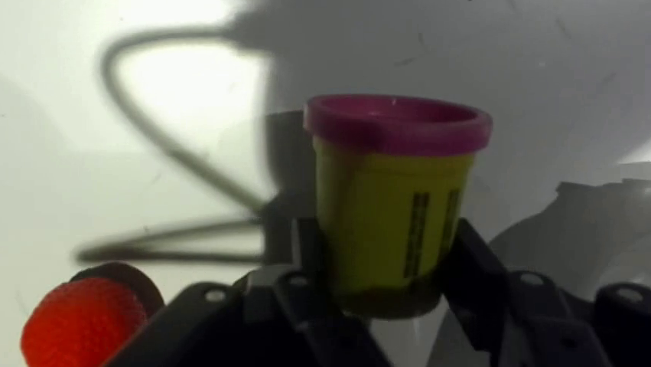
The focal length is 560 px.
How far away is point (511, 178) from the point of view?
22.4 cm

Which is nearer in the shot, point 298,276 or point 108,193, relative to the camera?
point 298,276

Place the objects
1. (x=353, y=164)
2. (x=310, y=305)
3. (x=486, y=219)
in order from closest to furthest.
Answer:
(x=310, y=305)
(x=353, y=164)
(x=486, y=219)

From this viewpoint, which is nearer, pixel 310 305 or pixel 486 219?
pixel 310 305

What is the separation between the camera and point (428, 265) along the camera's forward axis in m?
0.152

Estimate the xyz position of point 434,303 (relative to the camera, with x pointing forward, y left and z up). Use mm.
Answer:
(161, -30, -34)

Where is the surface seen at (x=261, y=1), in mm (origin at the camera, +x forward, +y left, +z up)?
(202, 23, 66)

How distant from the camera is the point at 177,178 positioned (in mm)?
218

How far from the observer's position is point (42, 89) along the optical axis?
205mm

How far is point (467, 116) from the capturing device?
16.4 cm

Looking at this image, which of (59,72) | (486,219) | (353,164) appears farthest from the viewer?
(486,219)

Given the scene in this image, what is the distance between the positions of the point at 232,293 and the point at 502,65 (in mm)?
142

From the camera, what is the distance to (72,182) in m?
0.216

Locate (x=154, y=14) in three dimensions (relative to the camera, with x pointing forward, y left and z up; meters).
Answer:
(0.200, 0.062, 0.062)

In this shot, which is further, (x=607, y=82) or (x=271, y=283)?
(x=607, y=82)

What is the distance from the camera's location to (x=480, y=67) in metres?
0.212

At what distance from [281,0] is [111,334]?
0.439 feet

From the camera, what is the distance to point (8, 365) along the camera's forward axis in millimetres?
237

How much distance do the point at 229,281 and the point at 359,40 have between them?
0.359 feet

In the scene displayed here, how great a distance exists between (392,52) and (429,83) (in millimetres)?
18

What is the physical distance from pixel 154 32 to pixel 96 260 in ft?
0.316

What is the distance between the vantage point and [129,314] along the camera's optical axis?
20.0 centimetres
